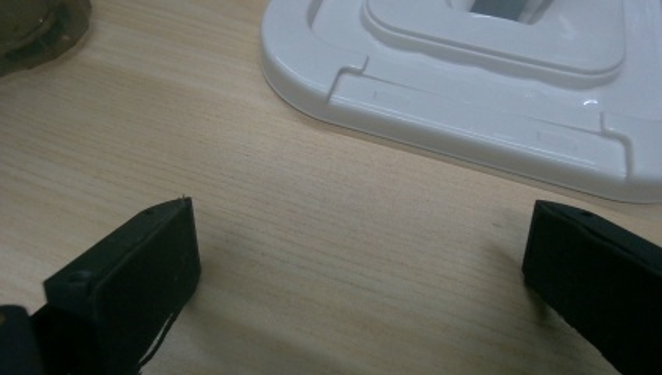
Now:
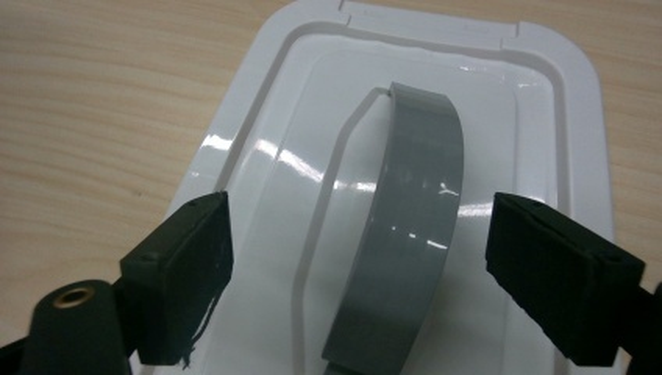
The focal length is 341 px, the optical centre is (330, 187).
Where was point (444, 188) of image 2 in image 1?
out of view
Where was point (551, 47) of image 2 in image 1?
out of view
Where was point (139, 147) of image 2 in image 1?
out of view
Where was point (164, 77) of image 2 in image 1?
out of view
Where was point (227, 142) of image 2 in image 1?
out of view
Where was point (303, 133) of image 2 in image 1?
out of view
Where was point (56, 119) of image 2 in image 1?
out of view
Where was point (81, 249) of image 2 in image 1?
out of view
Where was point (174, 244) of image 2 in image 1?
on the gripper
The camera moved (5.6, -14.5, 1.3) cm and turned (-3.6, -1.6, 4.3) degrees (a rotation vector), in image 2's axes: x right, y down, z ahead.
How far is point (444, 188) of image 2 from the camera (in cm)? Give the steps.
Match in image 1: out of view, so can't triangulate
Depth: about 9.9 cm
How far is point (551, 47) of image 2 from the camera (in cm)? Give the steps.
Match in image 1: out of view, so can't triangulate
Depth: about 17.0 cm
